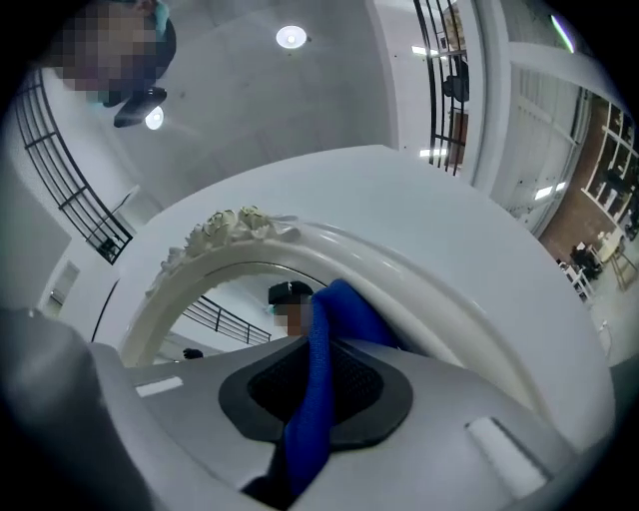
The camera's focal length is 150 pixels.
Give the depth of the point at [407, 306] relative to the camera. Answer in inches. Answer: 3.2 in
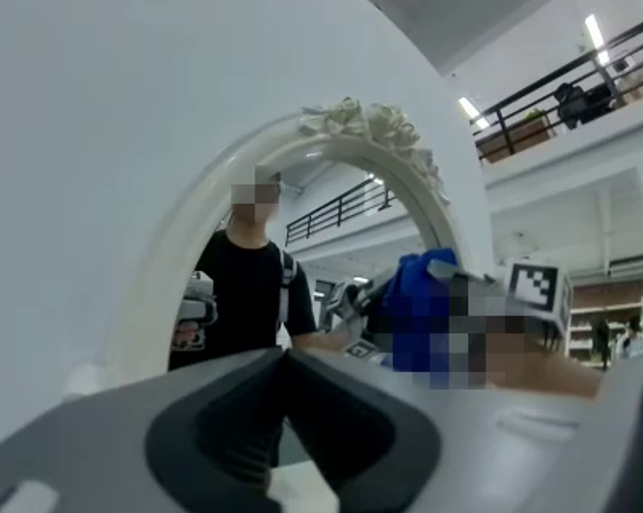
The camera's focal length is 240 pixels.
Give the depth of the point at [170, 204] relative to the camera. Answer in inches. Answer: 7.4 in
